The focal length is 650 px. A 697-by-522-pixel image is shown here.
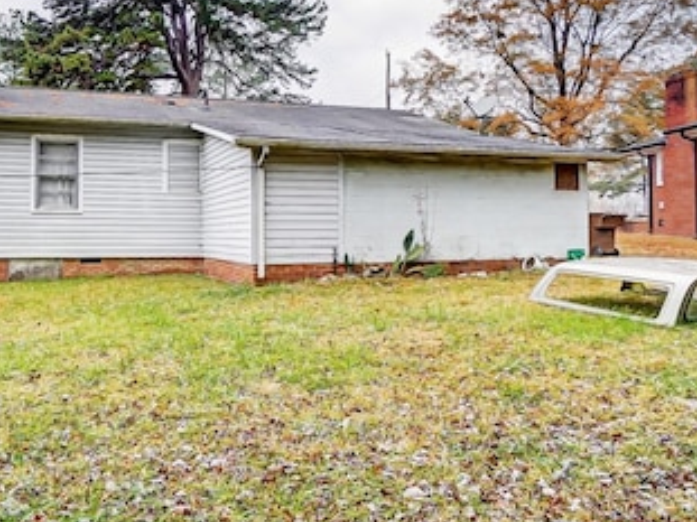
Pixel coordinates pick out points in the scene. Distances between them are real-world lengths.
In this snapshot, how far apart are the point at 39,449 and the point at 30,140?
8440 mm

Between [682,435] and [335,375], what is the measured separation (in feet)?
7.20

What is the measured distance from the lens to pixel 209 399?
435 cm

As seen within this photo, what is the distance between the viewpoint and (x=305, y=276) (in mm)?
10090

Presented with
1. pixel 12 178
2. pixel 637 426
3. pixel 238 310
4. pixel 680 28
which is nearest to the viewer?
pixel 637 426

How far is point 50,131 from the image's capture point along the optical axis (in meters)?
10.5

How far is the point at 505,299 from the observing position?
27.5ft

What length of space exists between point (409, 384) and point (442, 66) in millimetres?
18835

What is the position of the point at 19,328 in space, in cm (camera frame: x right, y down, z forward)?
(-347, 70, 657)

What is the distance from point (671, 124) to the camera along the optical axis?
61.4 feet

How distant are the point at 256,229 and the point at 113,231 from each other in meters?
3.14

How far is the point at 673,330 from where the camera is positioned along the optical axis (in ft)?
20.6

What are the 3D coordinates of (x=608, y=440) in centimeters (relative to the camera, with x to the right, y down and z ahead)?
(137, 93, 378)

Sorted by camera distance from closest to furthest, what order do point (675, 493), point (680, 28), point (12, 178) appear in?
point (675, 493) < point (12, 178) < point (680, 28)

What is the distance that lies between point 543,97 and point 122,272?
15.3 m

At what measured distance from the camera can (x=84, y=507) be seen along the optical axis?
2895mm

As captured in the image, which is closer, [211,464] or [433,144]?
[211,464]

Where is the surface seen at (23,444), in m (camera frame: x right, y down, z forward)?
(-1.80, 1.00, 3.53)

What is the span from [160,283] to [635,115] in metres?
16.5

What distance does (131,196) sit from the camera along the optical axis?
11.1 m

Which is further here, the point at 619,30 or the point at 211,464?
the point at 619,30

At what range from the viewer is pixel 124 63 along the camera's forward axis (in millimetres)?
20411

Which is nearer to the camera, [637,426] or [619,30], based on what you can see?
[637,426]
